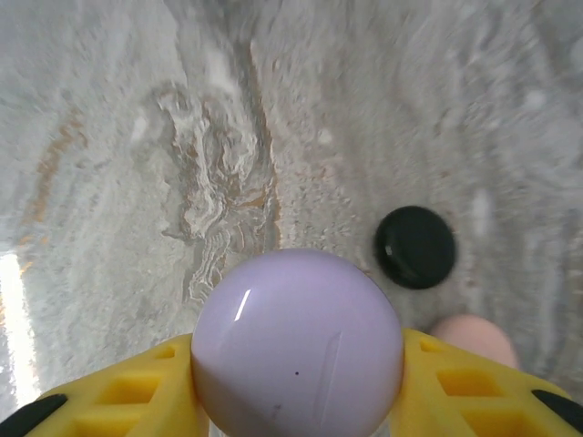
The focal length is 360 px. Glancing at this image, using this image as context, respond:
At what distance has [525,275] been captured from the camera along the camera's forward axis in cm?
22.6

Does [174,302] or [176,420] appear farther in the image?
[174,302]

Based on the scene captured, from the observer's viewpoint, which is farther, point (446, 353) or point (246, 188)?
point (246, 188)

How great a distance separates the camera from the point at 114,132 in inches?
8.37

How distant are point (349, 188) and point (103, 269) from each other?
0.15 metres

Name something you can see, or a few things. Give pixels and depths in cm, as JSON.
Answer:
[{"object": "marbled grey tabletop", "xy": [138, 137], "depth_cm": 21.4}, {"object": "glossy lilac round case", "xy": [296, 332], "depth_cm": 7.4}]

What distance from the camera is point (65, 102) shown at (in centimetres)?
21.3

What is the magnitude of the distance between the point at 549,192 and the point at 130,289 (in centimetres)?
27.8

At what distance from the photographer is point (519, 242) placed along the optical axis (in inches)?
9.14

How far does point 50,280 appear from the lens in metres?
0.19

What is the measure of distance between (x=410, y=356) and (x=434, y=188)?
0.18m

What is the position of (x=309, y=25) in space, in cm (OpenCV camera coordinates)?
(1.1, -14.0, 25.5)

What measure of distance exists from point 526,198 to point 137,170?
0.25m

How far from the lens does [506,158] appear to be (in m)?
0.25

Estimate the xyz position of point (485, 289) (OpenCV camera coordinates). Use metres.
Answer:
(0.120, 0.045, 0.220)

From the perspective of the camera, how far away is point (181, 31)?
9.39 inches

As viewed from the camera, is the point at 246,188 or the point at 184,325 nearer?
the point at 184,325

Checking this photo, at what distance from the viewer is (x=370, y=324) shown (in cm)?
7.6
